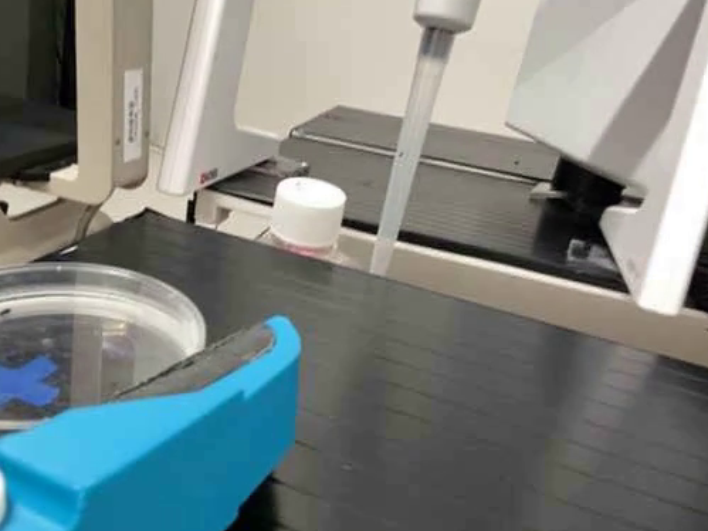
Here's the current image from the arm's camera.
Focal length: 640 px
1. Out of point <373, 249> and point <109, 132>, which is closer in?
point <109, 132>
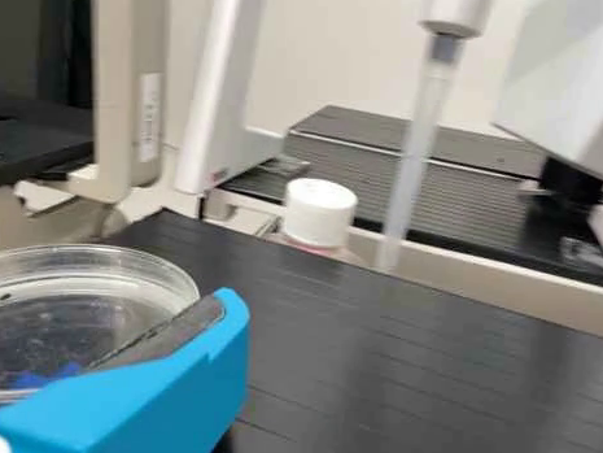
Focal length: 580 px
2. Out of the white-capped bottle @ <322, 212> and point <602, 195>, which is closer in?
the white-capped bottle @ <322, 212>
